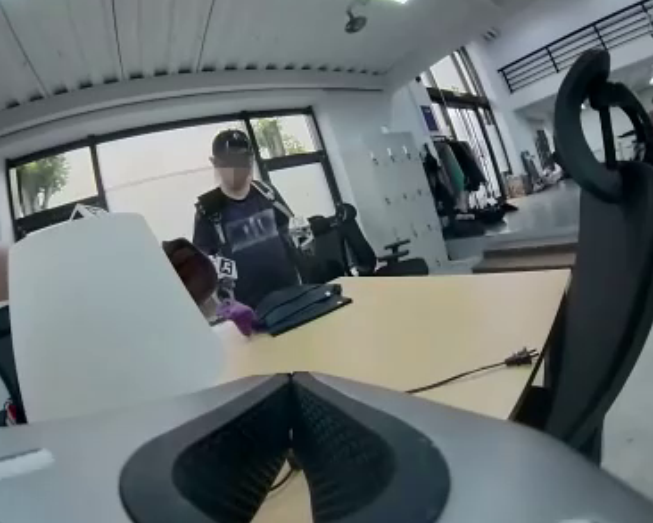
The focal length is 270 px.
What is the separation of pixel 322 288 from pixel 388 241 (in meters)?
1.967

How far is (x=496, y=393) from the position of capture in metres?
0.338

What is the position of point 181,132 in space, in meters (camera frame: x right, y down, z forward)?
(-1.531, -1.372, 2.419)

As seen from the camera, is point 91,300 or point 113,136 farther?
point 113,136

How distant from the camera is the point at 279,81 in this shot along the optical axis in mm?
2590

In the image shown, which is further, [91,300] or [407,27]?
[407,27]

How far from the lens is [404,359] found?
511 millimetres

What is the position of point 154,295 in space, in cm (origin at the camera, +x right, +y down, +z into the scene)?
(-14.7, 3.1, 20.4)

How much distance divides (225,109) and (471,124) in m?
4.516

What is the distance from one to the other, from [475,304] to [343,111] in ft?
10.556

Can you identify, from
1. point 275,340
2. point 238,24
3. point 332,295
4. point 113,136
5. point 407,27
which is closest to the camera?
point 275,340

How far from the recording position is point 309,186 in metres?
3.223

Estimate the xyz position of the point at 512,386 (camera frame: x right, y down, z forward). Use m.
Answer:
(0.269, 0.180, 0.337)

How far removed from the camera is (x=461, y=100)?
4.505 metres

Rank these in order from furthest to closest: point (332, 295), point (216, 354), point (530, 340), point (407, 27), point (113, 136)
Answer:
point (407, 27) > point (113, 136) > point (332, 295) > point (530, 340) > point (216, 354)

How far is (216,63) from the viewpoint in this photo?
6.949 feet

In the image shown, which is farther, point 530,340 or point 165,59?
point 165,59

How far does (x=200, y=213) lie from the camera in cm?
106.0

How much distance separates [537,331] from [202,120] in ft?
10.488

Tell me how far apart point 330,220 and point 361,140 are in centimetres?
104.3

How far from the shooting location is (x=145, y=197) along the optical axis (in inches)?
88.25

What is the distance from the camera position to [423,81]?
13.778 feet

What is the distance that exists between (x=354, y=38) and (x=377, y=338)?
3.172 meters
